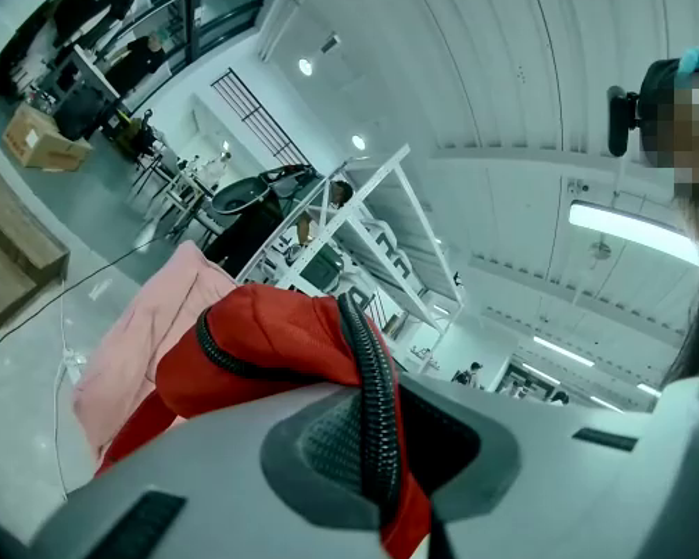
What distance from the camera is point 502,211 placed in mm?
1886

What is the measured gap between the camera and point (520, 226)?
184.4 centimetres

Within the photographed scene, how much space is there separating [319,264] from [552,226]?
89.47 inches

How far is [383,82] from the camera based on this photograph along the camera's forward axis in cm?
154.8

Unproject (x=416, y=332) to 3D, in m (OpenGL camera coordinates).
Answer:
(0.895, -0.724, -2.689)

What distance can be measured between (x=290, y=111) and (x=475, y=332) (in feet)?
26.76

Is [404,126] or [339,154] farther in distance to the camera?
[339,154]

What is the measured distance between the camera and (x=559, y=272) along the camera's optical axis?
1838 millimetres

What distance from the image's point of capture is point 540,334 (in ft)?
10.57

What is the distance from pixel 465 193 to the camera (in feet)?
6.89

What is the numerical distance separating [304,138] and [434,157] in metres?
5.17

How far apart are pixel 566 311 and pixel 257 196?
4.10 metres

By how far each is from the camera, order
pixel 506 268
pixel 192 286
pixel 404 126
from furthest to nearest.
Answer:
pixel 506 268 > pixel 404 126 > pixel 192 286

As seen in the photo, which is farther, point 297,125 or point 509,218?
point 297,125

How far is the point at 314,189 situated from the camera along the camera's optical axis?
146.6cm

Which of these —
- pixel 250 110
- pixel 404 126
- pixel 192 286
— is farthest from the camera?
pixel 250 110

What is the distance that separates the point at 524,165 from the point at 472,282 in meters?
2.86

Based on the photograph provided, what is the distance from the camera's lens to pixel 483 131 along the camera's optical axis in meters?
1.32

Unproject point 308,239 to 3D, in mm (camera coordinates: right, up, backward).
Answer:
(-312, 301, -1562)

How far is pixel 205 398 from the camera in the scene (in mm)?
103

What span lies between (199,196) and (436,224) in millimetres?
3318

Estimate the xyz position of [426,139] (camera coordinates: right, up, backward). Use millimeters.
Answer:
(783, 1497, -1849)

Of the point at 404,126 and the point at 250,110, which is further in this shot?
the point at 250,110
